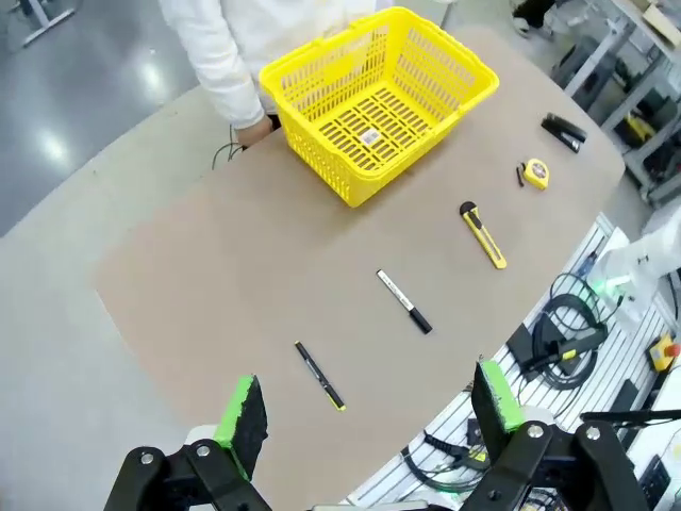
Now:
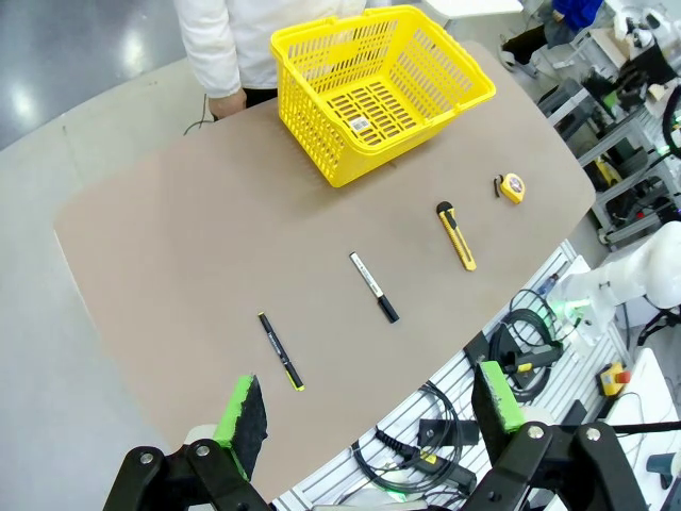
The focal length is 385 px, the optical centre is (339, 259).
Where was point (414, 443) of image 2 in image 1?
[463, 443]
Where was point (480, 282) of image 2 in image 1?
[511, 279]
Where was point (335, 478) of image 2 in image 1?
[389, 484]
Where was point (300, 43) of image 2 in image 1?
[291, 72]
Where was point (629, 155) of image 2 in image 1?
[659, 107]
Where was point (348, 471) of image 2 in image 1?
[401, 476]
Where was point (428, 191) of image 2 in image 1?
[449, 193]
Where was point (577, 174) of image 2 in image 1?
[602, 145]
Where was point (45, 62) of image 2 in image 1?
[63, 110]
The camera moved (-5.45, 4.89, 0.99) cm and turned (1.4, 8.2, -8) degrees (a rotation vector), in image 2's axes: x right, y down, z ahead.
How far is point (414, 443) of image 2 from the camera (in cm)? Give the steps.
Same point in image 1: (463, 443)
Lens distortion: too large to triangulate
Depth by eye ~ 72.3 cm
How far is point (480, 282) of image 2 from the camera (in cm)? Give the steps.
Same point in image 1: (511, 279)
Lens distortion: too large to triangulate
Depth by eye ~ 71.6 cm
